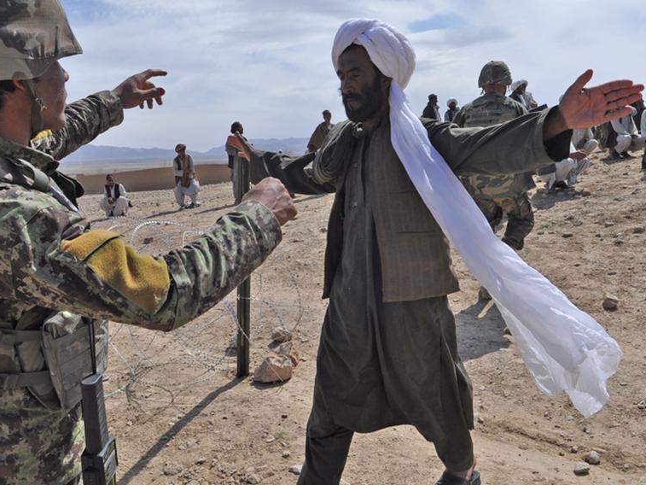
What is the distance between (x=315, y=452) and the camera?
255 centimetres

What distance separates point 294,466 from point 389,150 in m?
1.81

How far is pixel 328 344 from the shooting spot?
2611 millimetres

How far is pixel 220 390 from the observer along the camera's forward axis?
422cm

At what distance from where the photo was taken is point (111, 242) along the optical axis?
4.53 ft

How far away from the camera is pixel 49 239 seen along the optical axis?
53.0 inches

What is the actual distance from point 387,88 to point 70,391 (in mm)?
1725

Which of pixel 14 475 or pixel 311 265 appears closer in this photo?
pixel 14 475

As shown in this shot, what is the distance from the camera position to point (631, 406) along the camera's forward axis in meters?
3.87

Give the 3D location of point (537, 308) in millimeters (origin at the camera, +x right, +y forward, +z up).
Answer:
(808, 2290, -249)

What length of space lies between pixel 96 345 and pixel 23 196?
639mm

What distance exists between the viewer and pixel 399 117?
2.46 m

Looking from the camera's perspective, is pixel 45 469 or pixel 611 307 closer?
pixel 45 469

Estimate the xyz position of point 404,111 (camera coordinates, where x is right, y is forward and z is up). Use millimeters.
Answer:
(331, 2466, 529)

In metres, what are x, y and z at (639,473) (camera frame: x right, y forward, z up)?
(1.67, 3.19, -1.22)

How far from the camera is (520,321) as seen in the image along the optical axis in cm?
236

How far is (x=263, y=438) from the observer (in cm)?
359

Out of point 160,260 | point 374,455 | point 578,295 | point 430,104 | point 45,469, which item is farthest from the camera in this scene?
point 430,104

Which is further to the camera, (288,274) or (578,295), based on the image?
(288,274)

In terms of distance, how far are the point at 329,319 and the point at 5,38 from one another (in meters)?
1.65

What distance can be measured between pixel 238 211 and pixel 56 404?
74 centimetres

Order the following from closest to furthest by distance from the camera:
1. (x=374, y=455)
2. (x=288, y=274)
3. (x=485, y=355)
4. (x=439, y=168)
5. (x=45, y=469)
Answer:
(x=45, y=469) < (x=439, y=168) < (x=374, y=455) < (x=485, y=355) < (x=288, y=274)

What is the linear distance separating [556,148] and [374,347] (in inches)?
41.3
